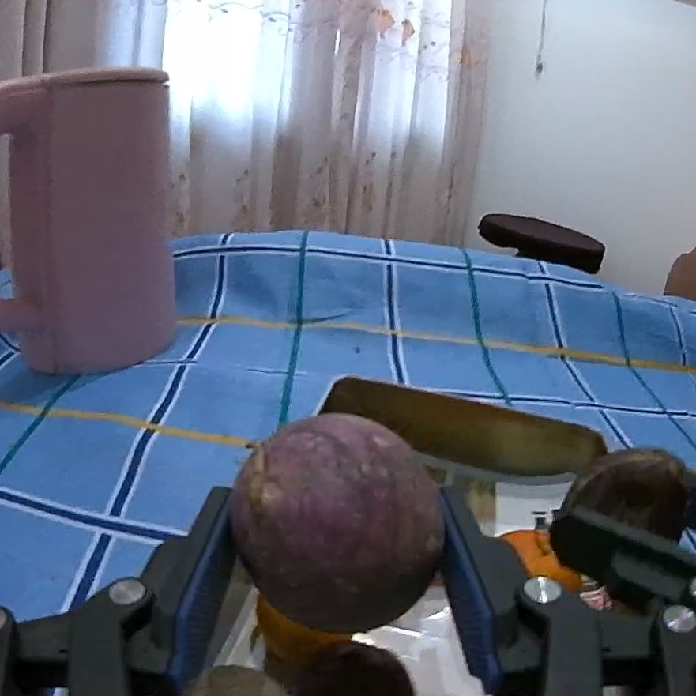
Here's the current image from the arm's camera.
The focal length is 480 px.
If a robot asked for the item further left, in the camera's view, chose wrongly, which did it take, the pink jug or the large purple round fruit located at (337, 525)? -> the large purple round fruit
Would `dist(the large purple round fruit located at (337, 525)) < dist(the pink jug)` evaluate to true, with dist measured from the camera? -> yes
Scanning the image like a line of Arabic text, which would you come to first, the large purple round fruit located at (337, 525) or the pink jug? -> the large purple round fruit
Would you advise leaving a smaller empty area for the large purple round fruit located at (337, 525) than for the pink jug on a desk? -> yes
